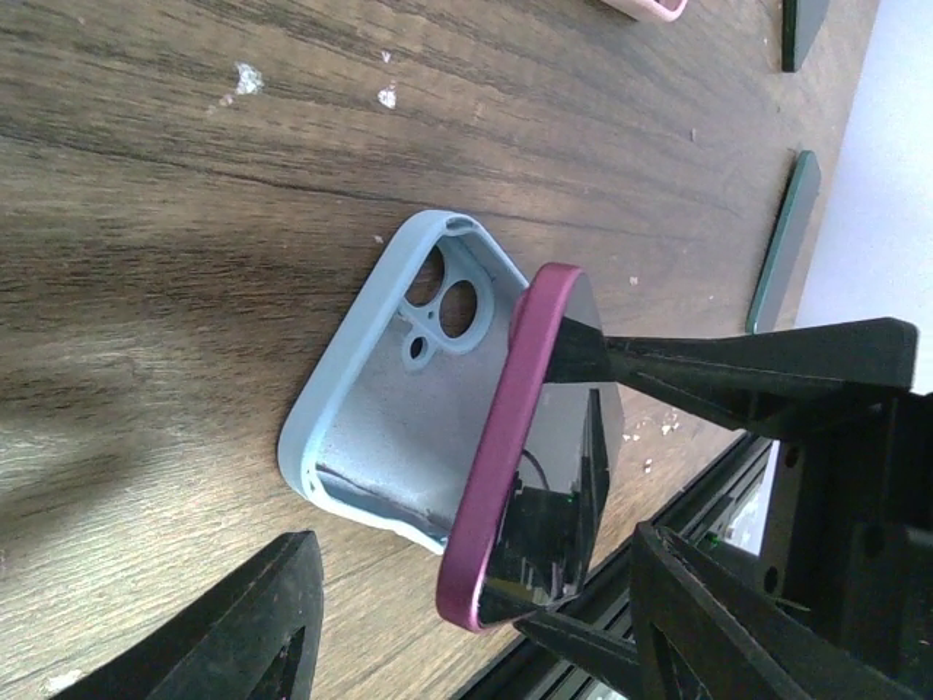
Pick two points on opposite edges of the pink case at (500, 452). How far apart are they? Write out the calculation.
Actual size ~ 6.6 cm
Edges: (454, 622), (553, 264)
Apparent size = sqrt((553 - 454)**2 + (622 - 264)**2) = 371 px
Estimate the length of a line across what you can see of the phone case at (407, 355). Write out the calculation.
Actual size ~ 7.7 cm
Edges: (353, 519), (455, 213)
Apparent size = sqrt((455 - 353)**2 + (519 - 213)**2) = 323 px
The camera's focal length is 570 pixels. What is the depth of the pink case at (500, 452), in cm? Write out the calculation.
Distance = focal length * actual size / apparent size = 570 * 6.6 / 371 = 10.1 cm
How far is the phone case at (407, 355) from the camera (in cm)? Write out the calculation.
Distance = focal length * actual size / apparent size = 570 * 7.7 / 323 = 13.6 cm
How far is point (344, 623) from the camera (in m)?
0.155
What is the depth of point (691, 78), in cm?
24.8
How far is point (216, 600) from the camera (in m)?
0.069
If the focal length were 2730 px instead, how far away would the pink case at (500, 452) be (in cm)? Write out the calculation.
Distance = focal length * actual size / apparent size = 2730 * 6.6 / 371 = 48.6 cm
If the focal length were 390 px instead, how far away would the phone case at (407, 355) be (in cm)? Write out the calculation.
Distance = focal length * actual size / apparent size = 390 * 7.7 / 323 = 9.3 cm
